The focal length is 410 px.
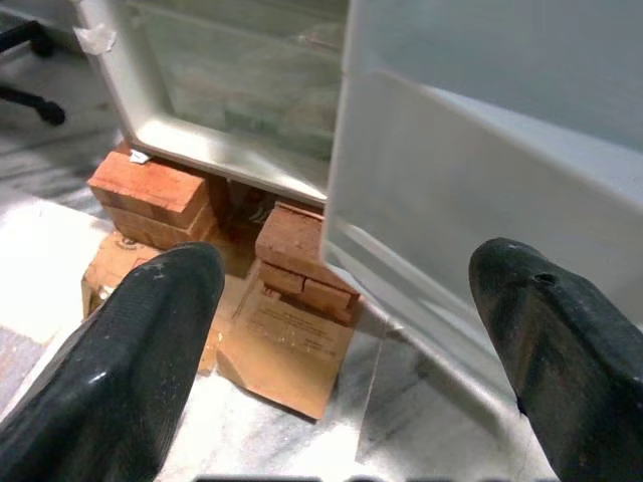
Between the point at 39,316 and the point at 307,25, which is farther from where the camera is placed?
the point at 39,316

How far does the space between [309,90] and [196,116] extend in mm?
257

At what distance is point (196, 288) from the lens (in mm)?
81

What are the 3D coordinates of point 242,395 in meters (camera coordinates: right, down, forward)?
(-0.152, 0.288, 0.758)

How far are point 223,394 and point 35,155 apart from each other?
2.557ft

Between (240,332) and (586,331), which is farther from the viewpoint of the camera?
(240,332)

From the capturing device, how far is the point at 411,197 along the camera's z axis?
41.8 centimetres

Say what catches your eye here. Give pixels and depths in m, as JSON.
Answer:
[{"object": "bricks", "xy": [151, 196], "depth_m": 0.754}]

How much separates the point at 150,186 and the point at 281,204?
0.252 metres

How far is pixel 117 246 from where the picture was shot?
35.31 inches

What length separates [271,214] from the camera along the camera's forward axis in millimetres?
746

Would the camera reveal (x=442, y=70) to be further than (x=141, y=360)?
Yes

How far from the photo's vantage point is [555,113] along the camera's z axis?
0.283m

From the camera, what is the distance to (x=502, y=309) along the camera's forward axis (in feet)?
0.283

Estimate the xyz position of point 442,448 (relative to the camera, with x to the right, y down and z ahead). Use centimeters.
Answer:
(21.5, 37.6, 73.1)

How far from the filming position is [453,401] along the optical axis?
0.774 metres

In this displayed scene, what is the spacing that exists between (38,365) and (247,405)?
1.320 feet

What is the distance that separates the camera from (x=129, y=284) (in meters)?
0.071
